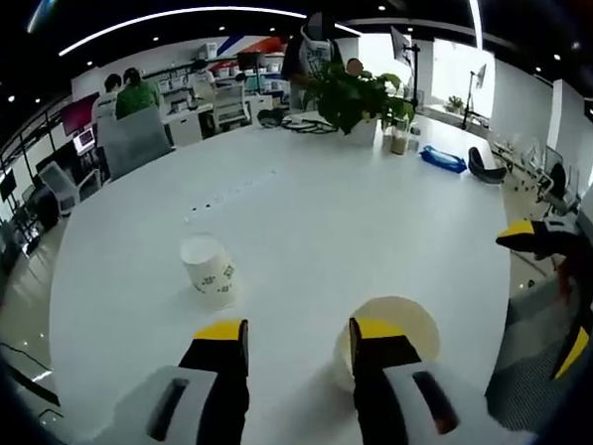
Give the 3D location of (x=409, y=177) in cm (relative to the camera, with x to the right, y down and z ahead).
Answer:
(30.9, -12.3, 50.4)

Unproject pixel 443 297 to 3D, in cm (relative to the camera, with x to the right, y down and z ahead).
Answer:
(21.0, 10.8, 23.2)

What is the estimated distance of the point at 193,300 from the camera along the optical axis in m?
0.256

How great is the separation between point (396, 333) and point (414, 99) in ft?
7.463

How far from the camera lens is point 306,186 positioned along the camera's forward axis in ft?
1.564

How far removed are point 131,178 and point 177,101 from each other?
4.389 metres

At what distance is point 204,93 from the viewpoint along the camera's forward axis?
3008 millimetres

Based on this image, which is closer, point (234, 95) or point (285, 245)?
point (285, 245)

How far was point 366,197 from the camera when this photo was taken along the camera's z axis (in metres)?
0.434

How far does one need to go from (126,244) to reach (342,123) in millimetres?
708

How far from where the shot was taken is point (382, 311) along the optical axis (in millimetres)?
128

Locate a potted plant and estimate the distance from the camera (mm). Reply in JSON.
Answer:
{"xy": [357, 97], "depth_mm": 528}

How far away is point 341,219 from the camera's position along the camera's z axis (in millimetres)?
379

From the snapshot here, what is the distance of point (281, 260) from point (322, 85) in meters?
0.580

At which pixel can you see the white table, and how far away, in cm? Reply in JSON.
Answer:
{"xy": [313, 222], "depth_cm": 37.7}

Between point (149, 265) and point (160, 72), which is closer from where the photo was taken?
point (149, 265)

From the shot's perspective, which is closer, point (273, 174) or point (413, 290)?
point (413, 290)

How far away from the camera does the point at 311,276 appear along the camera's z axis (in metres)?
0.286

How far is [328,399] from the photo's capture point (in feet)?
0.515

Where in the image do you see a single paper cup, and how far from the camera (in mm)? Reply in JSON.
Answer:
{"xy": [208, 267], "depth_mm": 210}
